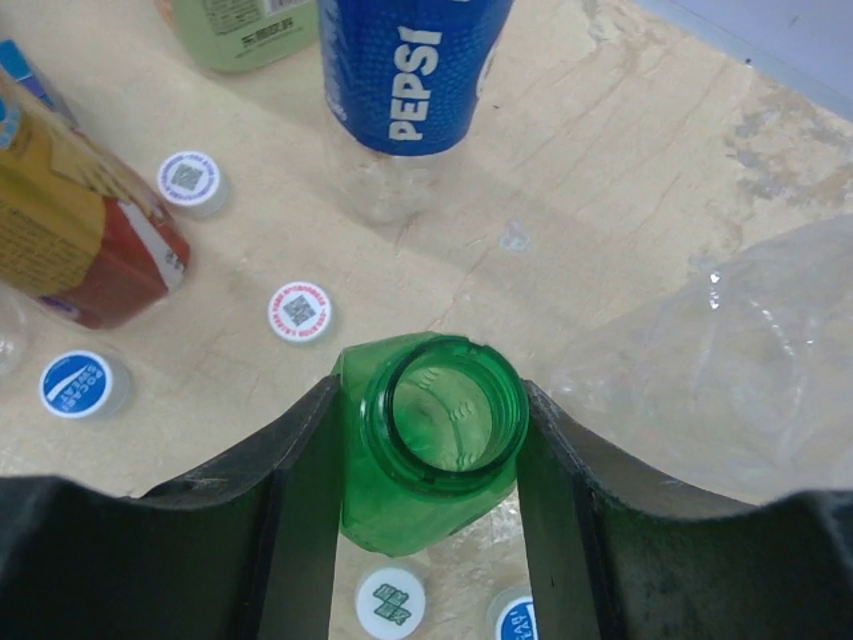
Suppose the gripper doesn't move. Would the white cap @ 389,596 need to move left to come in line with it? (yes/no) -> no
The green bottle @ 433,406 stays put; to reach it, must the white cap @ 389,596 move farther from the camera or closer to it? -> closer
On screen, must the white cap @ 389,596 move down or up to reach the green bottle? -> up
